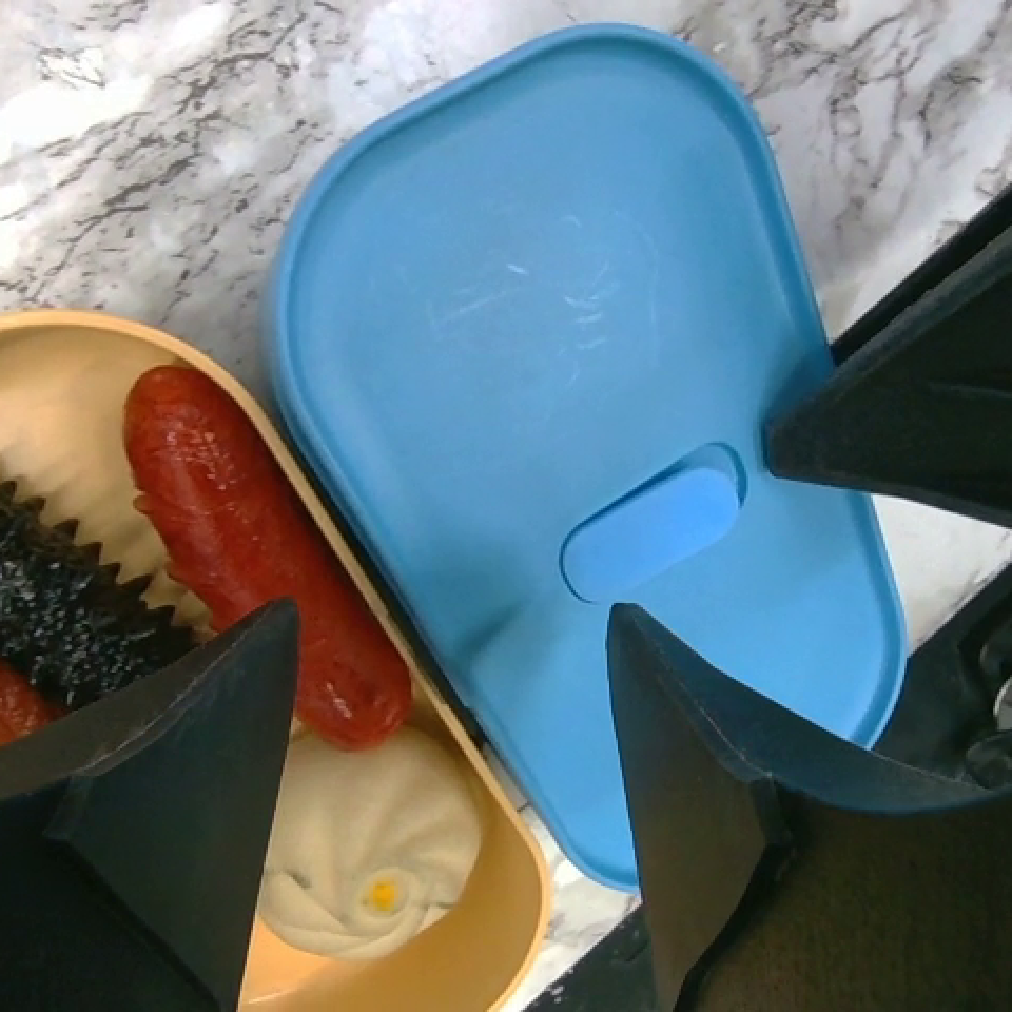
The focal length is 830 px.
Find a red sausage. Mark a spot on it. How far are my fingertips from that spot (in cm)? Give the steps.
Where the fingertips would meet: pixel (452, 621), depth ≈ 14.9 cm
Red sausage: pixel (245, 547), depth ≈ 16.4 cm
Forward = object depth - fingertip depth = 16.4 - 14.9 = 1.5 cm
Right of the fingertips ≈ -4.2 cm
Down from the fingertips ≈ -1.3 cm
Straight-line distance = √(forward² + right² + down²) = √(1.5² + (-4.2)² + (-1.3)²) = 4.6 cm
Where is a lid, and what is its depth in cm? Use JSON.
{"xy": [540, 306], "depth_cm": 15.7}
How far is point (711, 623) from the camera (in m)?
0.191
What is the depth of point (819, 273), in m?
0.238
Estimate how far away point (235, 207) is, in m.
0.179
